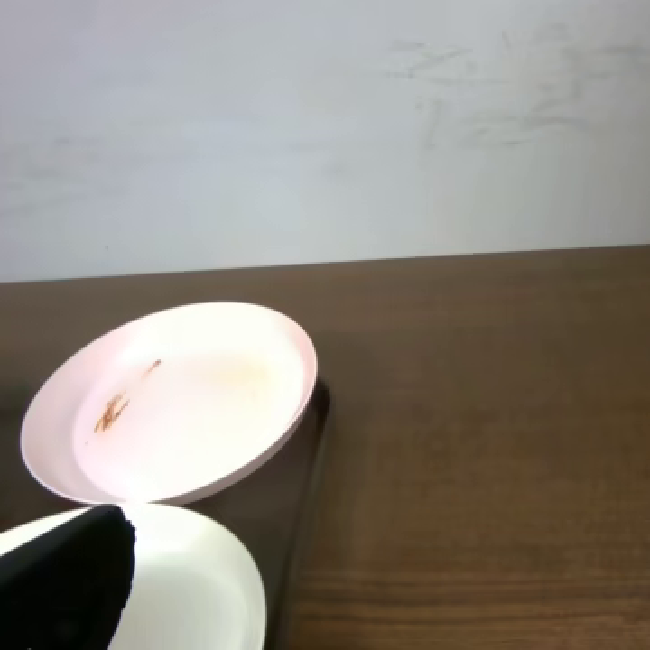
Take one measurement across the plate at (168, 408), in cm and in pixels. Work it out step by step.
Real span ≈ 18.0 cm
Opposite edges: (31, 403), (306, 403)
Apparent span = 306 − 31 = 275 px
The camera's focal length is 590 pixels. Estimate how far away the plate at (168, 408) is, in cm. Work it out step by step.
Distance = focal length × real span / apparent span = 590 × 18.0 / 275 = 38.6 cm
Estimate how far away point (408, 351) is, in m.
0.465
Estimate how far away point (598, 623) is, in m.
0.257
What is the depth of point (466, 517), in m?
0.315
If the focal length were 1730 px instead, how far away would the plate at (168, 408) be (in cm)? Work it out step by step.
Distance = focal length × real span / apparent span = 1730 × 18.0 / 275 = 113.2 cm
